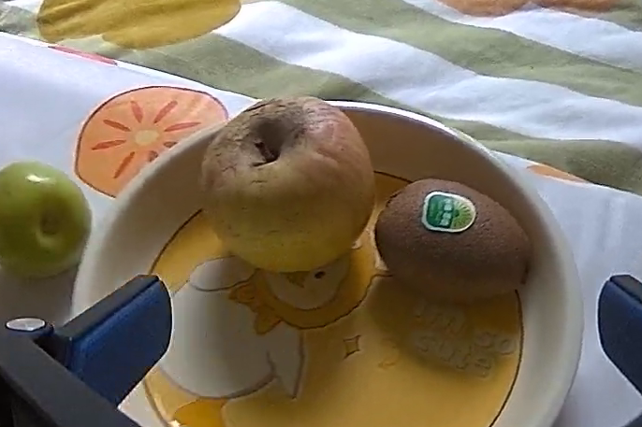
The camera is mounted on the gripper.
**Question:** If the photo is rotated 180 degrees, on which side of the apple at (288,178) does the kiwi appear, right or left?
**Answer:** left

**Question:** If a caption for this image read 'the apple is on the right, the kiwi is on the left', would the caption contain an error?
**Answer:** yes

